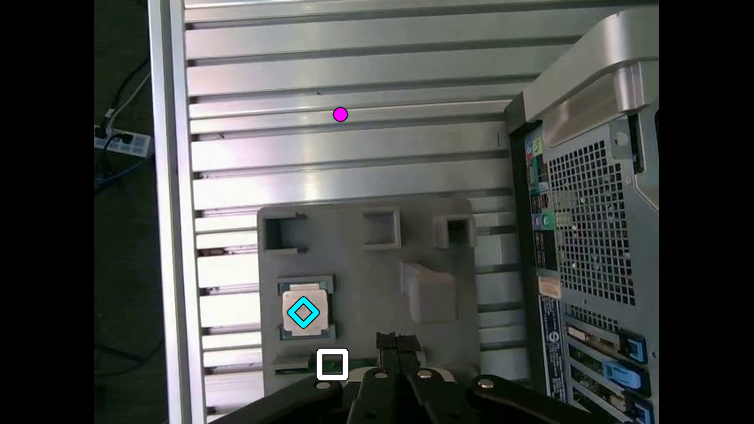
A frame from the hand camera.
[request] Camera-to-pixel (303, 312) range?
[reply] 0.334 m.
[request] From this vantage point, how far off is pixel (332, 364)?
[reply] 0.340 m.
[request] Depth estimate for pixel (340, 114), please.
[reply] 0.366 m.
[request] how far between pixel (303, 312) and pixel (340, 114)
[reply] 0.204 m.
